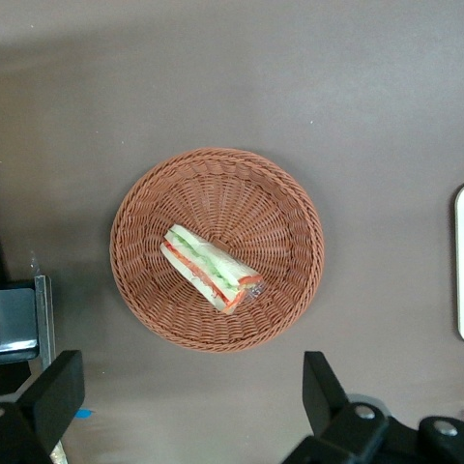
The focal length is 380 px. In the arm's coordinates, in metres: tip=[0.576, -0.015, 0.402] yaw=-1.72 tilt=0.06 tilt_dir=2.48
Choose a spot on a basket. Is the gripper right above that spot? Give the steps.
Basket: at (278, 203)
Spot straight below the gripper: (222, 214)
Gap right in the image ~ 0.081 m
Gap up in the image ~ 0.015 m
Image right, in the arm's axes = (cos(yaw), sin(yaw)) = (cos(-1.72), sin(-1.72)) = (-0.149, -0.989)
Image up, in the arm's axes = (-sin(yaw), cos(yaw)) = (0.989, -0.149)
Move = gap right * image right + gap up * image up = 0.081 * (-0.149, -0.989) + 0.015 * (0.989, -0.149) = (0.003, -0.082) m
Target = tip + move = (0.576, -0.015) + (0.003, -0.082) = (0.579, -0.097) m
Length of the move = sqrt(0.003**2 + (-0.082)**2) = 0.082 m
Lined up (within 0.02 m)? 0.082 >= 0.02, so no
